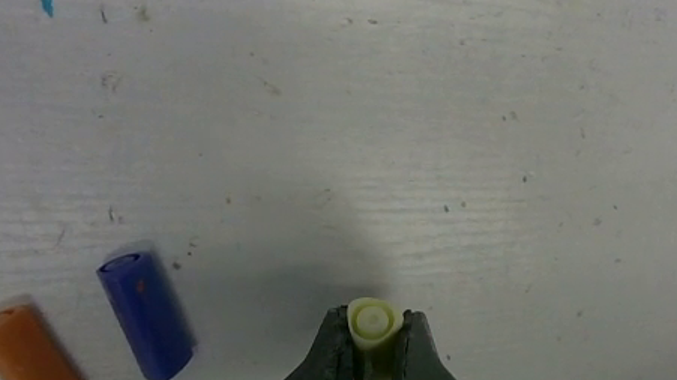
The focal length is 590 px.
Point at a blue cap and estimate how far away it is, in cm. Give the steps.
Position in the image: (146, 305)
Edges: (122, 256), (175, 372)
Apparent size = √((175 − 122)² + (372 − 256)²) = 128 px
Real size ≈ 3.1 cm
Depth = focal length × real size ÷ apparent size = 590 × 3.1 ÷ 128 = 14.3 cm
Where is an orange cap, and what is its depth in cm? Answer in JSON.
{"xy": [12, 338], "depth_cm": 13.2}
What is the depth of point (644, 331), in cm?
19.6
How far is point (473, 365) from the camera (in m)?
0.179
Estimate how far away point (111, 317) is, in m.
0.143
